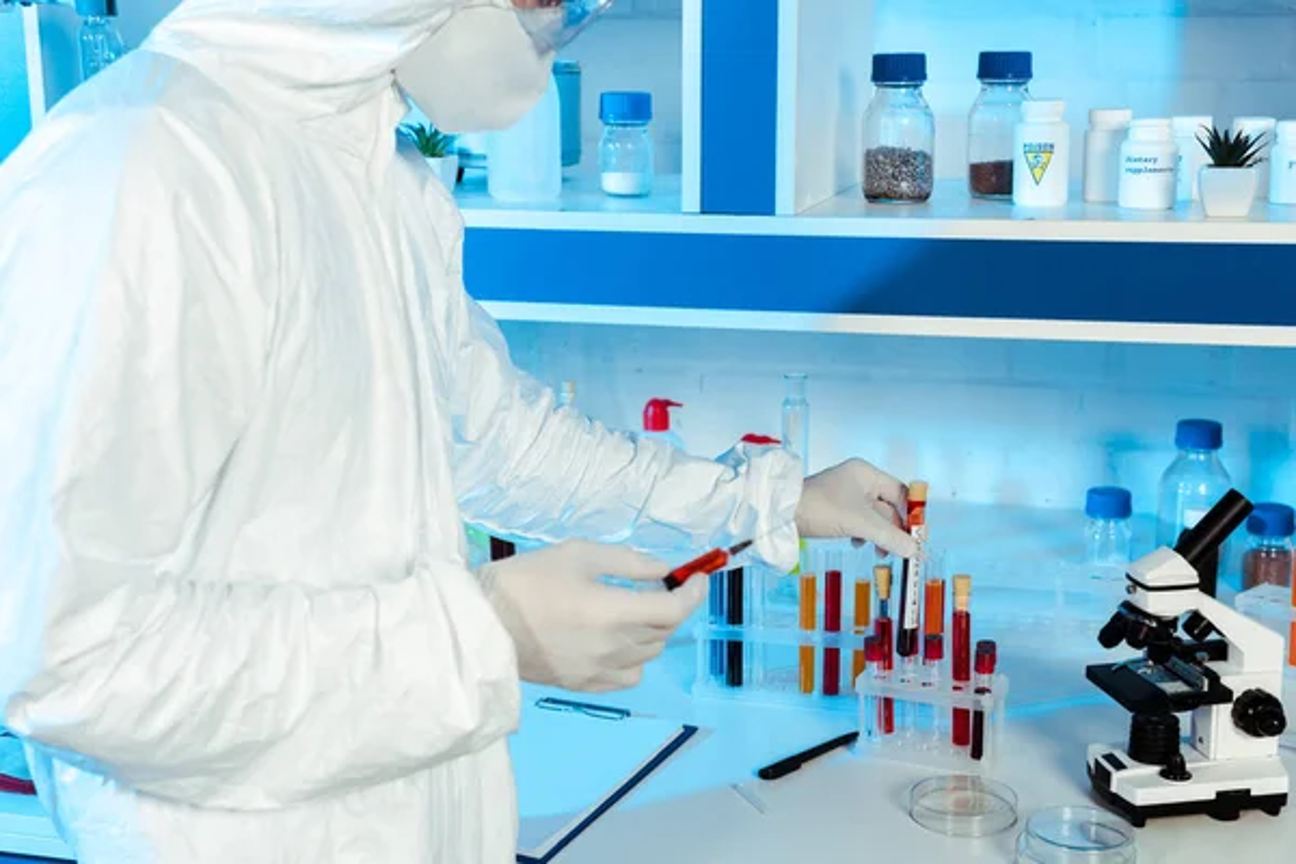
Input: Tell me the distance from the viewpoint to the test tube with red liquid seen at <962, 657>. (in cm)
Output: I'd say 240.0cm.
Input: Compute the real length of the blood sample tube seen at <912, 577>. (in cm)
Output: around 17.6cm
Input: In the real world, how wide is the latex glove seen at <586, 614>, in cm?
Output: Maybe 11.3cm.
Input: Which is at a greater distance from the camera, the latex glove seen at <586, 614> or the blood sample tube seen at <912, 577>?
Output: The blood sample tube is further.
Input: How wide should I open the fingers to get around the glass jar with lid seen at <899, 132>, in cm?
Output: Close to 7.3cm.
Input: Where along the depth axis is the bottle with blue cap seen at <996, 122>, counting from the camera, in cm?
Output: About 270.3cm from the camera.
